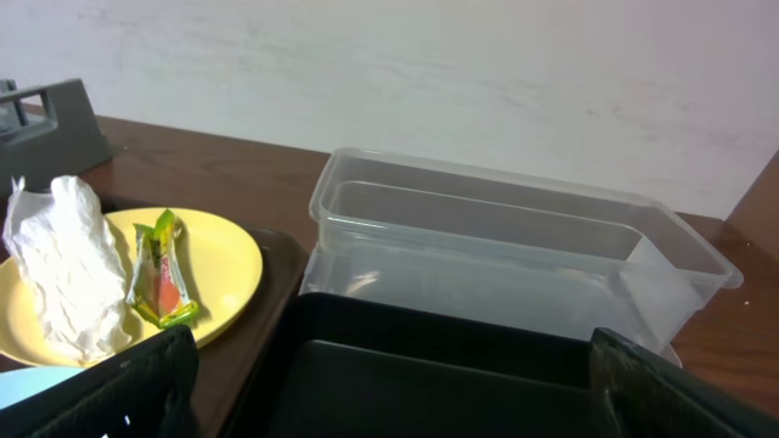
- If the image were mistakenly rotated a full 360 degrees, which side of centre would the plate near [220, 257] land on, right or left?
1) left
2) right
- 1)
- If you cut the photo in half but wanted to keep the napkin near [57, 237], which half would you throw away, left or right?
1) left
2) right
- 2)
